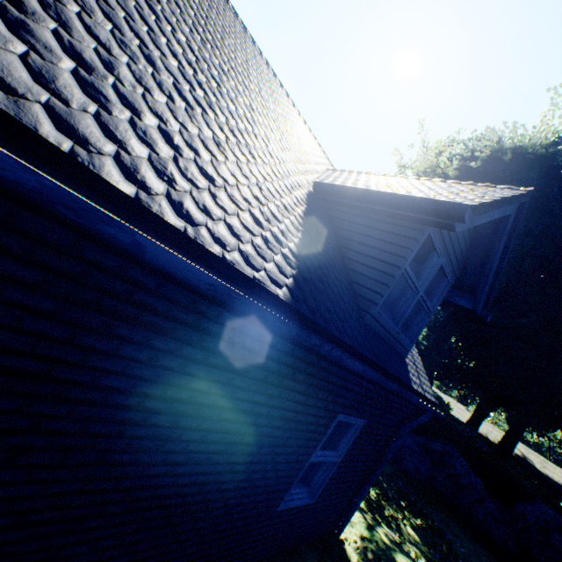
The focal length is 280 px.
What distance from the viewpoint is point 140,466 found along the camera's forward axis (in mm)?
2227

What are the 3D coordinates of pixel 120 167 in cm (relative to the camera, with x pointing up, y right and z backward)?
(53, -75, -131)

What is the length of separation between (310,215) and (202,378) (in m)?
2.59

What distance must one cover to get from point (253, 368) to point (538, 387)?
73.1 feet

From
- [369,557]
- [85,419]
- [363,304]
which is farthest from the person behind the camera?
[369,557]

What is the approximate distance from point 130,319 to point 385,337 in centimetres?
385

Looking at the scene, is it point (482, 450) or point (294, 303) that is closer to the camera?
point (294, 303)

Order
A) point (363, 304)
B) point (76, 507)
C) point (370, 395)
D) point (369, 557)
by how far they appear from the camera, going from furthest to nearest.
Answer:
point (369, 557) > point (370, 395) > point (363, 304) > point (76, 507)

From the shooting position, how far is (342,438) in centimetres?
479

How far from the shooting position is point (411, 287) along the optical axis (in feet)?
14.8

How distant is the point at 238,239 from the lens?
6.40 ft

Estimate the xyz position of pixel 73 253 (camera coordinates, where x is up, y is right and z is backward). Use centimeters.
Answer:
(14, -108, -146)

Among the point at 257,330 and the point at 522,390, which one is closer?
the point at 257,330

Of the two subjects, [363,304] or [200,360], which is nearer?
[200,360]

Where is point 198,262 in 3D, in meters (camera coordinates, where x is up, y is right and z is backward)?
(0.12, -0.50, -1.72)

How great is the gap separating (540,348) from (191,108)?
142ft

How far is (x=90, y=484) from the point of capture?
6.62 feet

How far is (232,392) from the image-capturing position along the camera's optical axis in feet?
8.36

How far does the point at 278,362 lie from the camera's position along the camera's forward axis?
279cm

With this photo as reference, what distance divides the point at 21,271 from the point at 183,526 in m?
2.94

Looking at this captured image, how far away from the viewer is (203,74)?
277cm

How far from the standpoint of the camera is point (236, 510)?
3.33m

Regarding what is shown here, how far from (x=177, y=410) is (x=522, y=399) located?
4810 cm
